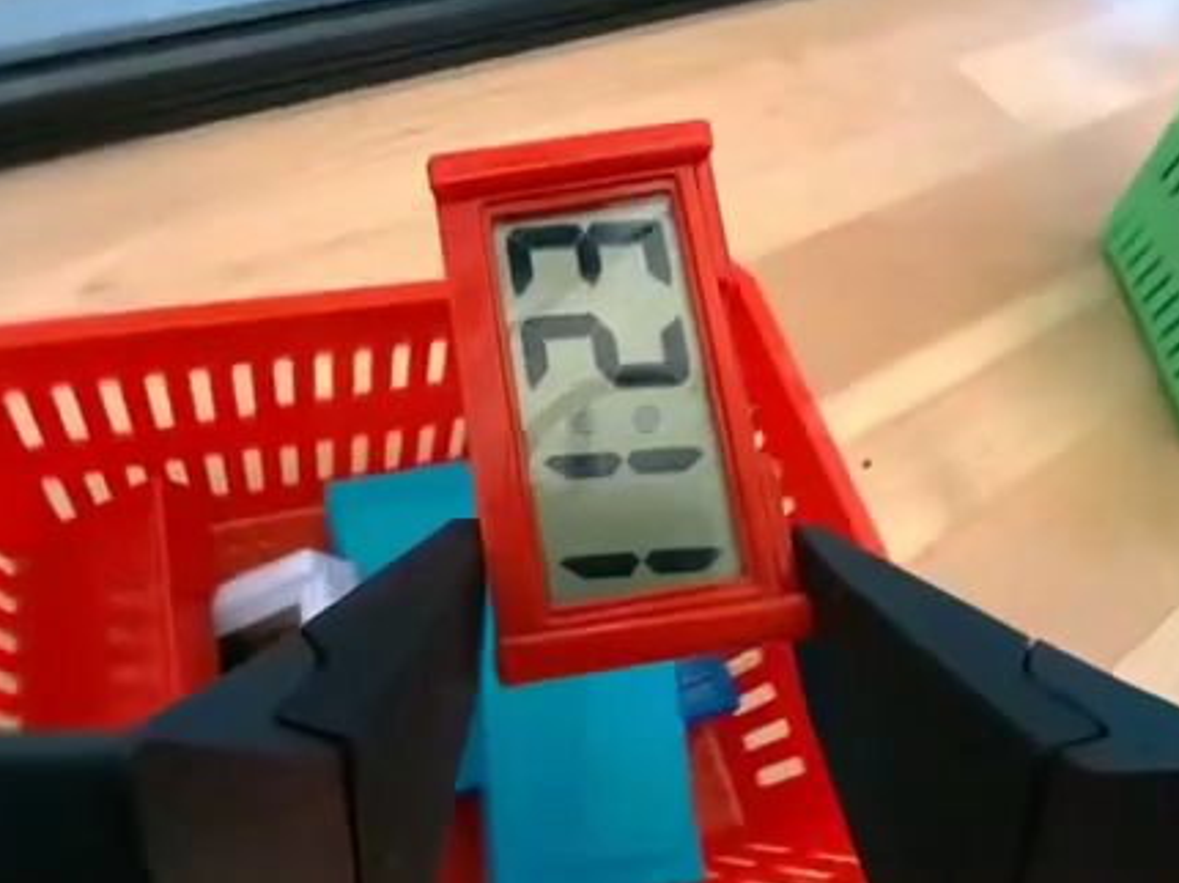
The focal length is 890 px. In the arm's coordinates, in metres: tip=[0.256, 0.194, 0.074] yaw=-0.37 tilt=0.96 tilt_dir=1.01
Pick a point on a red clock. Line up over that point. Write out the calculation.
Red clock: pixel (618, 398)
Spot straight below the gripper: (633, 561)
Gap right in the image ≈ -0.007 m
Gap up in the image ≈ 0.011 m
Image right, in the arm's axes = (cos(yaw), sin(yaw)) = (cos(-0.37), sin(-0.37)) = (0.932, -0.362)
Image up, in the arm's axes = (-sin(yaw), cos(yaw)) = (0.362, 0.932)
Move = gap right × image right + gap up × image up = -0.007 × (0.932, -0.362) + 0.011 × (0.362, 0.932) = (-0.003, 0.013) m
Goal = tip + move = (0.256, 0.194) + (-0.003, 0.013) = (0.253, 0.207) m
Distance to move = √((-0.003)² + 0.013²) = 0.013 m
Lined up before the move (within 0.02 m)? 0.013 < 0.02, so yes
